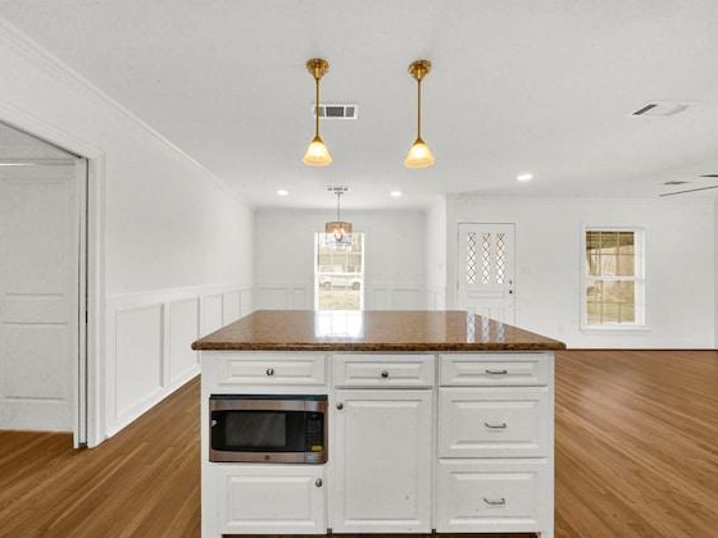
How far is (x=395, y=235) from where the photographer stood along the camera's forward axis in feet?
24.5

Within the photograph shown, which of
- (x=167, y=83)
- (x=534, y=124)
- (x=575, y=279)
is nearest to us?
(x=167, y=83)

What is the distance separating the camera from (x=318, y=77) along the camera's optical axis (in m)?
2.22

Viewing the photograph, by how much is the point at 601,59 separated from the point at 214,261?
4.46m

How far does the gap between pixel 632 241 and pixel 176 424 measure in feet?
23.0

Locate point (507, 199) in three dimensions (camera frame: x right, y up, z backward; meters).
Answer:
(2.35, 1.11, -6.12)

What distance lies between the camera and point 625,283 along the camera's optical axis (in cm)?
636

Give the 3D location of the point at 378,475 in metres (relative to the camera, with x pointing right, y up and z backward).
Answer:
(0.09, -0.94, -1.71)

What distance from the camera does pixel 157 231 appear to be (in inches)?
134

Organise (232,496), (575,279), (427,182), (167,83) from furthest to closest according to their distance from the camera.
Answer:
(575,279) → (427,182) → (167,83) → (232,496)

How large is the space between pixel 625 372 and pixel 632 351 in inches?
61.7

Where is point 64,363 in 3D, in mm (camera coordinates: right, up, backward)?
(-2208, -706, -2747)

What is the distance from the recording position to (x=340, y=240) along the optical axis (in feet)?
17.5

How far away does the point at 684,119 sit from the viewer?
3104 mm

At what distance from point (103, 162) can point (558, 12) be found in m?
2.94

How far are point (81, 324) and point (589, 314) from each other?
6.80 metres

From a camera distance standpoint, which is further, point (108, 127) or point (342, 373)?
point (108, 127)

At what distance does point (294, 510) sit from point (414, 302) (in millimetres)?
6002

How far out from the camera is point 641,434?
298cm

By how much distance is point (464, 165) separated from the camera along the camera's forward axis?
4.35 meters

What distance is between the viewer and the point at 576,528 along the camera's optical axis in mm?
1899

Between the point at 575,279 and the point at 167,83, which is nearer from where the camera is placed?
the point at 167,83

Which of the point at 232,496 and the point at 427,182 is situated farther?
the point at 427,182
